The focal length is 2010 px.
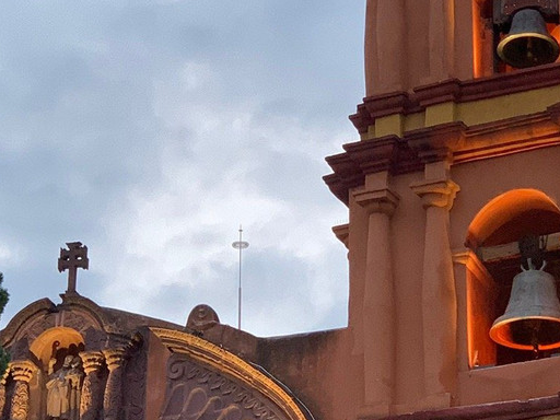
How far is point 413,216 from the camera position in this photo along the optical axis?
56.1 ft

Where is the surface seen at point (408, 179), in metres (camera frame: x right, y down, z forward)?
(1.11, -0.26, 17.31)

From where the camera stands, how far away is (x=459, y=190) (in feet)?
55.8

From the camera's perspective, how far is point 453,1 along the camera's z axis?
17.8 m

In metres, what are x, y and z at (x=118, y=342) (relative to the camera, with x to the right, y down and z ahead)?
(-1.53, 1.26, 19.17)

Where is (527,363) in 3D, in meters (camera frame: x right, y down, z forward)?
(1.98, 1.23, 16.05)

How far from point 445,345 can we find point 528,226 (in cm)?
177

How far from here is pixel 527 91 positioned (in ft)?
56.0

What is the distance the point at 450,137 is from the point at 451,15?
1.30 m

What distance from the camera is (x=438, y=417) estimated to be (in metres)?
15.9

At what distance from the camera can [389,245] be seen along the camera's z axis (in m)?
17.0

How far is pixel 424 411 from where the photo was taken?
1599 centimetres

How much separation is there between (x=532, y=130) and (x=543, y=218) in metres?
0.95

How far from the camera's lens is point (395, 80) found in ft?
58.1

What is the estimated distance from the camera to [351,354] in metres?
17.0

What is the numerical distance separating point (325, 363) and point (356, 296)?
5.35 feet

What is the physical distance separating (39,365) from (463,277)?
16.5 feet

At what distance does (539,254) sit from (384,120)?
1788 millimetres
